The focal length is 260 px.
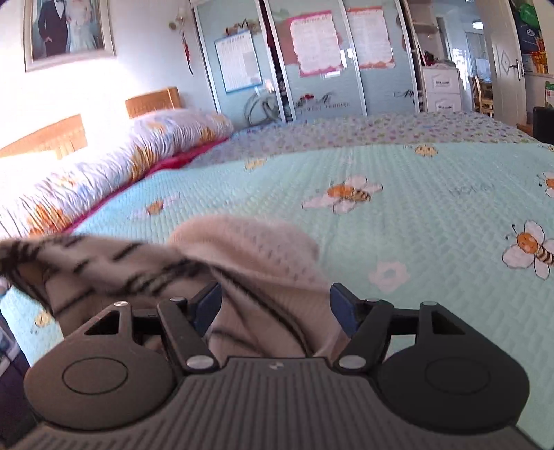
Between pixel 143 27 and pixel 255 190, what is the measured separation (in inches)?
77.63

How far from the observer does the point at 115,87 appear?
4.281 ft

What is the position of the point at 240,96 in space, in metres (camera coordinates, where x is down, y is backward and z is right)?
(-1.292, -2.320, -0.383)

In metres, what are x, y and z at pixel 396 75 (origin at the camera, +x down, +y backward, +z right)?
(-1.321, -1.810, 1.032)

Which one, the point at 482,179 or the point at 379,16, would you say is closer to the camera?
the point at 482,179

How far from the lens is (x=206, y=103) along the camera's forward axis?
2.277 m

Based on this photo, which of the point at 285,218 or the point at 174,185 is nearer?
the point at 285,218

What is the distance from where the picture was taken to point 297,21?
177.4 centimetres

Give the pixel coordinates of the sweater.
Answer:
(242, 249)

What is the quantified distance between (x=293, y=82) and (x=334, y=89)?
1.266 ft

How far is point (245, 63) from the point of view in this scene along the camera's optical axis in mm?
2122

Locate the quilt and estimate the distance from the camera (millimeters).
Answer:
(416, 208), 404 millimeters

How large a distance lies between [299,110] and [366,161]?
1.819 metres

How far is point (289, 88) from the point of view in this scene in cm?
215.6

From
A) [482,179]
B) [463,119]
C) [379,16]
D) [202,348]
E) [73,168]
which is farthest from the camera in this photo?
[379,16]

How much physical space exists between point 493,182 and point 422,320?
0.553 metres

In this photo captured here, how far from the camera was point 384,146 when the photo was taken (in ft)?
2.511

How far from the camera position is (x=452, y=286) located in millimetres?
240

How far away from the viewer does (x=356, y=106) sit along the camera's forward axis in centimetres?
206.5
